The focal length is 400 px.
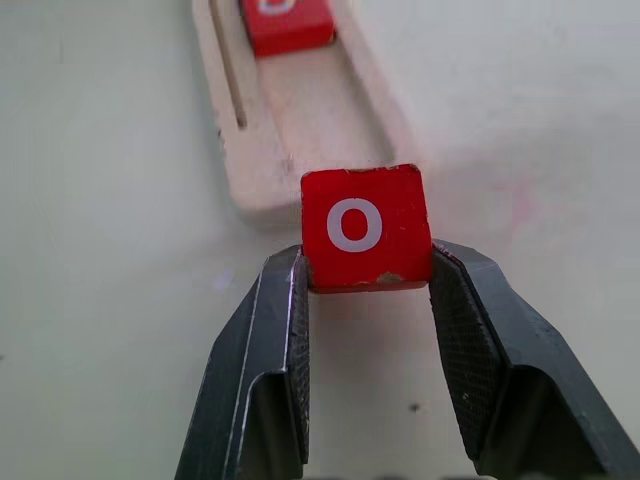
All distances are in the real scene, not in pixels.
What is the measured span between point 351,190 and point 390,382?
0.047 metres

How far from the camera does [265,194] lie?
119 millimetres

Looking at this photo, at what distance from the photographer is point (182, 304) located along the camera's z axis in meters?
0.108

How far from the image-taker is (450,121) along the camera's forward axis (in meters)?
0.134

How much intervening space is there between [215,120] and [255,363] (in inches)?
3.78

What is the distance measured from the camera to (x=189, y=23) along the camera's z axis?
0.154 m

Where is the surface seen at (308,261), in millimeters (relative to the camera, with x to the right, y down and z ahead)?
(-2, 5, 94)

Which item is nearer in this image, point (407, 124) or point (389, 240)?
point (389, 240)

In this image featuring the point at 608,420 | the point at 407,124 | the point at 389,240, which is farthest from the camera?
the point at 407,124

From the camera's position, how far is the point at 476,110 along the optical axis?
137mm

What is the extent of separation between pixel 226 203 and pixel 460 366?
0.261ft

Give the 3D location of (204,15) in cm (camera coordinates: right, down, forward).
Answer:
(-4.3, -8.8, 15.2)

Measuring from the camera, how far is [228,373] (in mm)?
60

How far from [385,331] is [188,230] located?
6.4 centimetres

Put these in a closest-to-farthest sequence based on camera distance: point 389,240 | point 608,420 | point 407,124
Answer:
point 608,420 → point 389,240 → point 407,124

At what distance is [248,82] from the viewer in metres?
0.139

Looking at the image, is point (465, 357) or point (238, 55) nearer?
point (465, 357)

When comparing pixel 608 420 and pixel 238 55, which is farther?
pixel 238 55

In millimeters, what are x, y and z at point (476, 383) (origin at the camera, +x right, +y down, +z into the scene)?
(27, 24, 66)

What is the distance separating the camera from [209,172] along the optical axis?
0.124m

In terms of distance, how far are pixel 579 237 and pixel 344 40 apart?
108 millimetres

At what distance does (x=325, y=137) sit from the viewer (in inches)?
5.20

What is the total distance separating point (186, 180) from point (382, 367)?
8.0 cm
